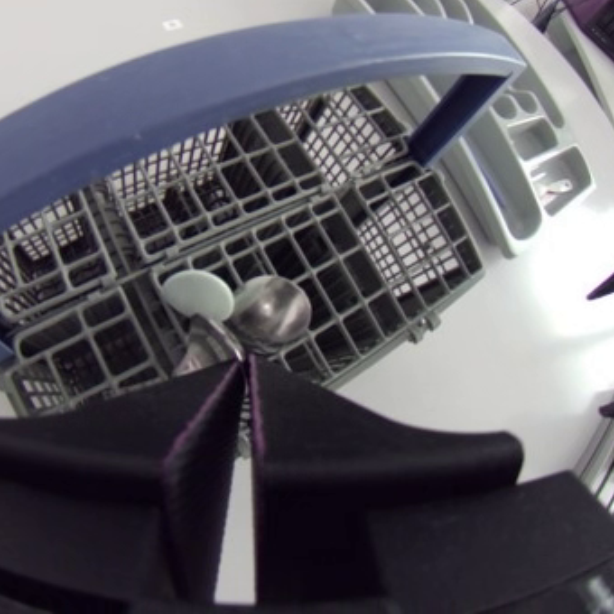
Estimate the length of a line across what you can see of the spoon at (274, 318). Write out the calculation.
Physical size ≈ 2.5 cm
Edges: (252, 281), (288, 343)
Size in pixels = √((288 − 252)² + (343 − 281)²) = 72 px
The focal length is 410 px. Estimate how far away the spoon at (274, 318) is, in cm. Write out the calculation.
Distance from the camera = focal length × physical size ÷ size in pixels = 410 × 2.5 ÷ 72 = 14.2 cm
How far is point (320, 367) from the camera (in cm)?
15.2
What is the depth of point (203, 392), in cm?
7.6
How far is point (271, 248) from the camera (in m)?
0.172
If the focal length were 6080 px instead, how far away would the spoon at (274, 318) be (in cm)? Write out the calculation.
Distance from the camera = focal length × physical size ÷ size in pixels = 6080 × 2.5 ÷ 72 = 211.1 cm
